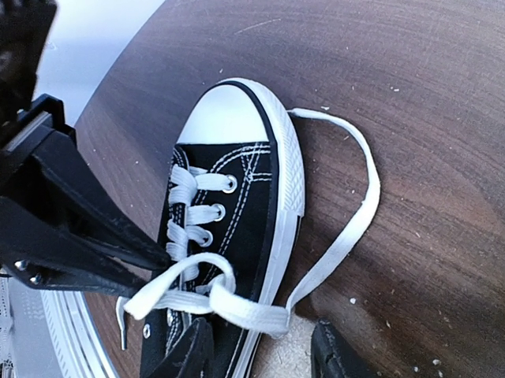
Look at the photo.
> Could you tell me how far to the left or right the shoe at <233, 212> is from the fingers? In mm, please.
Left 13 mm
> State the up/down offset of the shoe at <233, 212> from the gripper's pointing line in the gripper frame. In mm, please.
Up 20 mm
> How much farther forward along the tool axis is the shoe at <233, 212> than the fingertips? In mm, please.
Roughly 59 mm
